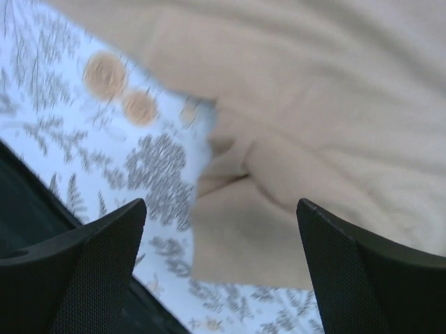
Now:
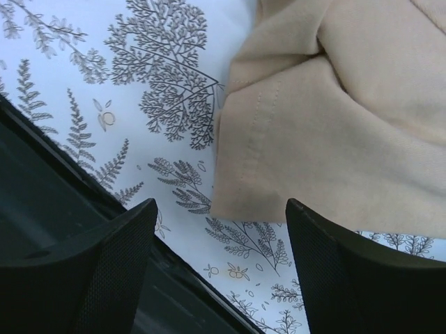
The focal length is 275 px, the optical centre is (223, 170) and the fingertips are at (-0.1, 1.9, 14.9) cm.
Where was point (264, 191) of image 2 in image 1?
[228, 259]
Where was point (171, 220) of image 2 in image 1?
[164, 282]
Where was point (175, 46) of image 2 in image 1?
[166, 167]
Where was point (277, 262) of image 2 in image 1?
[242, 316]
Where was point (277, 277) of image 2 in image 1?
[244, 328]
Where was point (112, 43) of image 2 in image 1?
[128, 165]
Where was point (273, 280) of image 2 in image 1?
[241, 331]
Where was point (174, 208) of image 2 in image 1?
[166, 273]
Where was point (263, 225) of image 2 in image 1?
[229, 286]
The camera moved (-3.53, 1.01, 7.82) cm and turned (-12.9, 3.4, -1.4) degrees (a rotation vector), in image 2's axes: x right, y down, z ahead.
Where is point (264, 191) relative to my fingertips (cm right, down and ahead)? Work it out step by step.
Same point in image 1: (228, 259)
Lens distortion: small
With the camera's turn undone = (228, 259) rotated by (12.9, -3.4, 1.4) degrees = (210, 194)
Shift in x = 210 − 264 = -54 px
Pixels from centre = 210 − 223 = -13 px
Depth = (focal length × move right − pixels from centre × move ahead) ÷ shift = (275 × (-3.53) − (-13) × 7.82) ÷ (-54) = (-970.75 − (-101.66)) ÷ (-54) = -869.09 ÷ (-54) = 16.1 cm
Right of the camera = (x − centre x) × depth ÷ focal length = (264 − 223) × 16.1 ÷ 275 = 2.4 cm
Down from the camera = (y − centre y) × depth ÷ focal length = (191 − 170) × 16.1 ÷ 275 = 1.2 cm
From the fingertips = (right, down, depth) − fingertips = (2.4, 1.2, 16.1) − (-0.1, 1.9, 14.9) = (2.5, -0.7, 1.2) cm
Between the fingers? maybe
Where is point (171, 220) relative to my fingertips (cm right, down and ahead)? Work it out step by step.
Same point in image 1: (164, 282)
Lens distortion: small
With the camera's turn undone = (164, 282) rotated by (12.9, -3.4, 1.4) degrees = (149, 214)
Shift in x = 149 − 171 = -22 px
Pixels from centre = 149 − 223 = -74 px
Depth = (focal length × move right − pixels from centre × move ahead) ÷ shift = (275 × (-3.53) − (-74) × 7.82) ÷ (-22) = (-970.75 − (-578.68)) ÷ (-22) = -392.07 ÷ (-22) = 17.8 cm
Right of the camera = (x − centre x) × depth ÷ focal length = (171 − 223) × 17.8 ÷ 275 = -3.4 cm
Down from the camera = (y − centre y) × depth ÷ focal length = (220 − 170) × 17.8 ÷ 275 = 3.2 cm
From the fingertips = (right, down, depth) − fingertips = (-3.4, 3.2, 17.8) − (-0.1, 1.9, 14.9) = (-3.3, 1.3, 2.9) cm
Between the fingers? no
